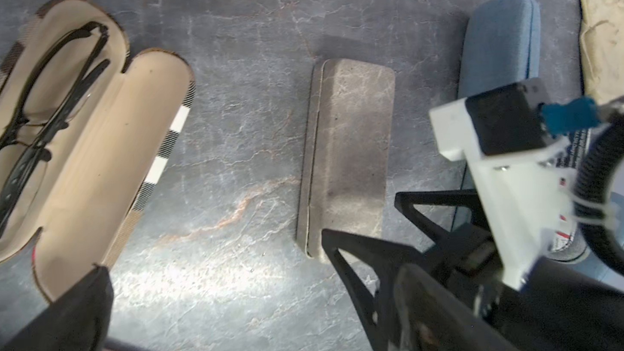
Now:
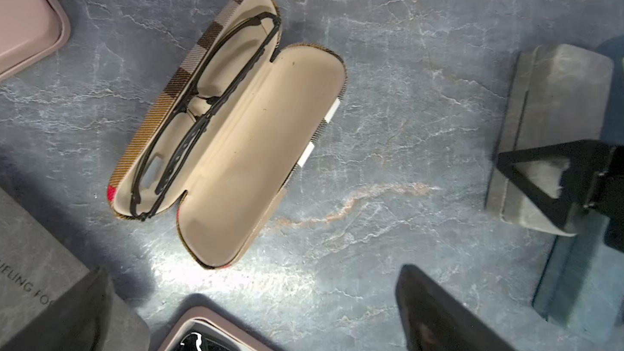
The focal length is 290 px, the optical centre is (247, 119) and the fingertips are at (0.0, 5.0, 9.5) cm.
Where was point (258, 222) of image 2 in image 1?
[108, 249]
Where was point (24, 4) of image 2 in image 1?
out of view
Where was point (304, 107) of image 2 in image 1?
[156, 118]
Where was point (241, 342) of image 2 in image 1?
out of view
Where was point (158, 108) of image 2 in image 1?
out of view
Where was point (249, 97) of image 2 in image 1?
[102, 114]
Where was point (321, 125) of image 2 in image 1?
[168, 137]
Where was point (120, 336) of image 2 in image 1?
out of view
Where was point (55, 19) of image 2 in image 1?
out of view
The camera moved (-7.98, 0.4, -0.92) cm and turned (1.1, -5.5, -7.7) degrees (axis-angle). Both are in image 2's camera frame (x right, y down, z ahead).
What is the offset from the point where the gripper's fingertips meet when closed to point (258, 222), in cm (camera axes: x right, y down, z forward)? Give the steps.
Same point in image 1: (108, 249)
Lens distortion: small
Corrected for the turn = (108, 249) rotated by (-1.1, 5.5, 7.7) degrees = (124, 233)
Disparity in x = 124 − 258 = -134 px
Pixels from centre = 124 − 247 = -123 px
Depth = (focal length × move right − pixels from centre × move ahead) ÷ disparity = (290 × (-7.98) − (-123) × (-0.92)) ÷ (-134) = (-2314.2 − 113.16) ÷ (-134) = -2427.36 ÷ (-134) = 18.1 cm
Right of the camera ≈ 0.7 cm
Down from the camera ≈ 6.0 cm
From the fingertips = (right, down, depth) − fingertips = (0.7, 6.0, 18.1) − (0.0, 5.0, 9.5) = (0.7, 1.0, 8.6) cm
Between the fingers? no
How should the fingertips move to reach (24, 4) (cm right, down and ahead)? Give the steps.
Same point in image 1: out of view, so can't triangulate
Depth by eye ≈ 16.2 cm
Right of the camera ≈ -12.5 cm
Down from the camera ≈ -6.0 cm
From the fingertips = (right, down, depth) − fingertips = (-12.5, -6.0, 16.2) − (0.0, 5.0, 9.5) = (-12.5, -11.0, 6.7) cm
Between the fingers? no
